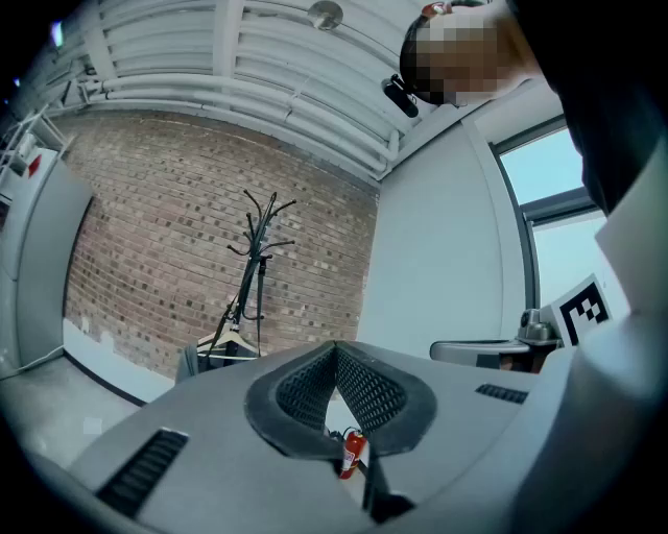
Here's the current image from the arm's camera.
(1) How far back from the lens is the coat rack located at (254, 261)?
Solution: 75.1cm
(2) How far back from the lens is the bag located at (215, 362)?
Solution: 56.6cm
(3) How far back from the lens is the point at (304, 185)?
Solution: 128.5cm
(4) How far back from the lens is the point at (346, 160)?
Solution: 135.8cm
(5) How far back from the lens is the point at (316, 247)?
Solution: 126.6cm
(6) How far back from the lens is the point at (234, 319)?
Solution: 69.2cm
